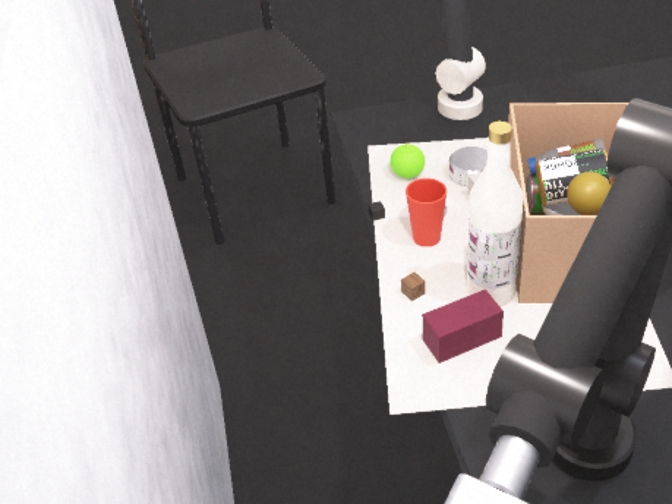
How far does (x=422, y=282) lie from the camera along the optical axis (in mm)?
1218

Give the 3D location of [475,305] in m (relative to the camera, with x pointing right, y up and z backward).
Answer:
(0.199, -0.077, -1.132)

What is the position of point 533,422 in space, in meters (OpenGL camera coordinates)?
(0.187, -0.162, -0.749)

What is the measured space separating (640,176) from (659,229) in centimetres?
5.7

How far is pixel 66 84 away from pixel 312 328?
145.8 centimetres

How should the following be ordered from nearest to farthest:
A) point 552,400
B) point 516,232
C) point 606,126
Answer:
point 552,400
point 516,232
point 606,126

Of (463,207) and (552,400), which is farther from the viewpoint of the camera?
(463,207)

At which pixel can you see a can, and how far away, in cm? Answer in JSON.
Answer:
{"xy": [467, 163], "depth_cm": 141.9}

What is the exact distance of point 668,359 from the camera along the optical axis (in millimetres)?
1096

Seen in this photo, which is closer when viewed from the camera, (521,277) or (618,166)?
(618,166)

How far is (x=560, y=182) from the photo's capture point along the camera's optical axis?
1.188 m

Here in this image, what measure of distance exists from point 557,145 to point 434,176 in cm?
23.3

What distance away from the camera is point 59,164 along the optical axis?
29.35 inches

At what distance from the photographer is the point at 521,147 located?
1.361 meters

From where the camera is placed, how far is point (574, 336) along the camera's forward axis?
770mm

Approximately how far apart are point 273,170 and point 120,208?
5.808 feet

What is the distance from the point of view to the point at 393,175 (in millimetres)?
1468

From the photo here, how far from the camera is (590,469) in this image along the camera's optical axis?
3.127 ft

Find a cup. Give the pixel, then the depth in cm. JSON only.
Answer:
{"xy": [426, 213], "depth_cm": 125.6}
